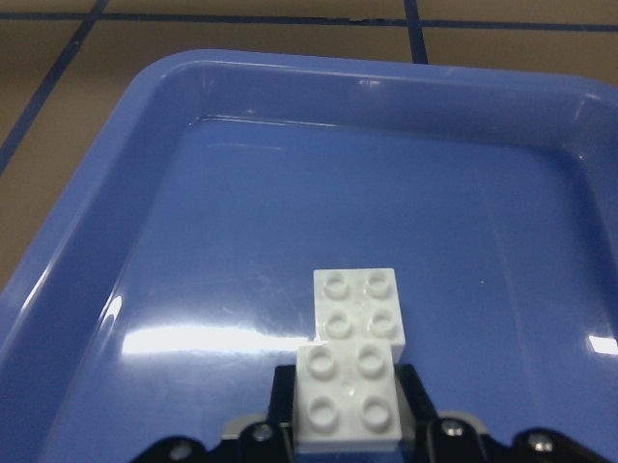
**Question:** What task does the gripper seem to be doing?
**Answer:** Placing or stacking toy bricks

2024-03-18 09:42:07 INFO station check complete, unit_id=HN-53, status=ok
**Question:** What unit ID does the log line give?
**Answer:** HN-53

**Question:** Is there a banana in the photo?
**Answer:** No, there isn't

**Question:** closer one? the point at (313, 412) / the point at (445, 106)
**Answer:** The point at (313, 412).

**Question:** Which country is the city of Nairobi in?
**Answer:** Kenya

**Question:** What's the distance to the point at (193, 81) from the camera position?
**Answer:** 24.8cm.

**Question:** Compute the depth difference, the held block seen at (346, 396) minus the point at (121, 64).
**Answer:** -15.6cm.

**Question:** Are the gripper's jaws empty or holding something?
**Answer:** The jaws are holding a white toy brick.

